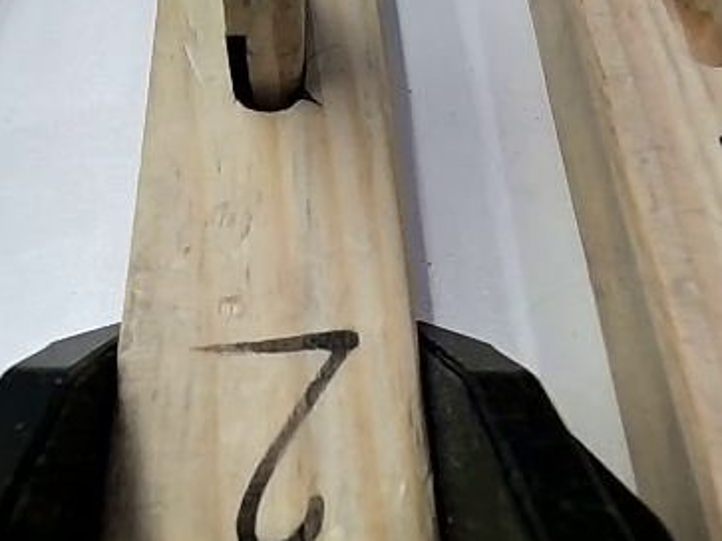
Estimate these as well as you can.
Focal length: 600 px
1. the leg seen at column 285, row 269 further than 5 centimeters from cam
Yes.
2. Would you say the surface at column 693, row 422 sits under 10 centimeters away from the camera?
Yes.
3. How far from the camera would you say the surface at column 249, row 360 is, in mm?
About 80 millimeters from the camera.
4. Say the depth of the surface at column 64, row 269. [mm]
Estimated at 110 millimeters.
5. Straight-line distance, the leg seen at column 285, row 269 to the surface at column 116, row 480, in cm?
Best guess: 3.6 centimeters.
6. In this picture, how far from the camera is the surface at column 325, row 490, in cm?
About 7.4 centimeters.
